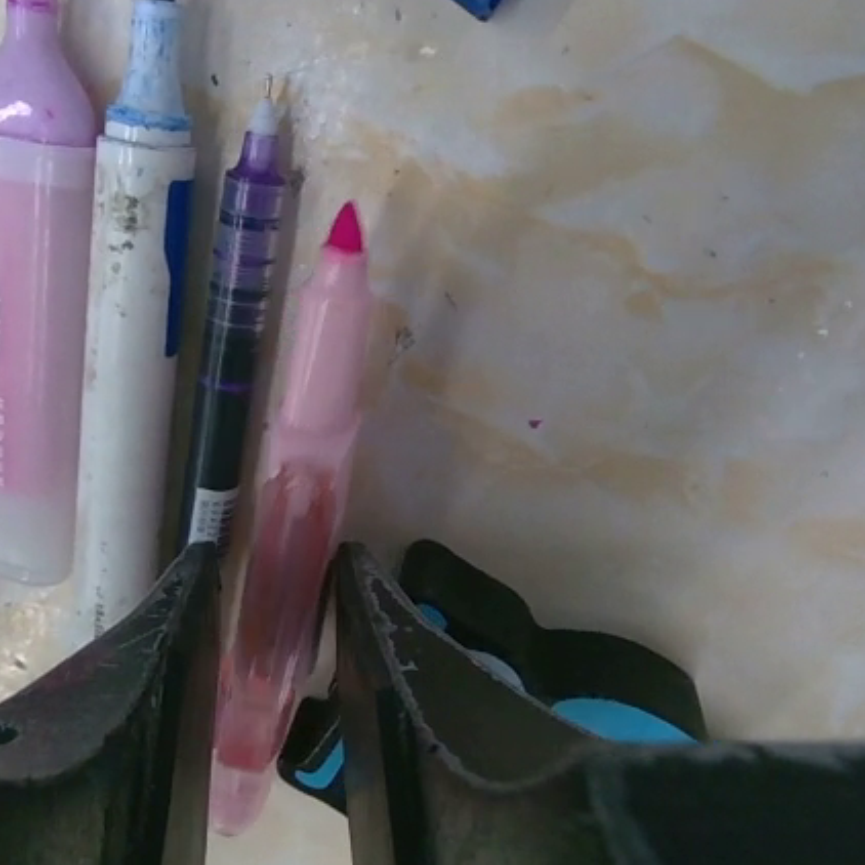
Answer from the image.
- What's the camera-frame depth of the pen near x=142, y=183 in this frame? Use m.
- Around 0.129 metres.
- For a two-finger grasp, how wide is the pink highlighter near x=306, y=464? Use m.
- Probably around 0.013 metres.
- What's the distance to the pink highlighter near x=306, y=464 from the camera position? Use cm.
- About 13.7 centimetres from the camera.
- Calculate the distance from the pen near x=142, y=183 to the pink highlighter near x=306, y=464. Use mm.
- I get 48 millimetres.
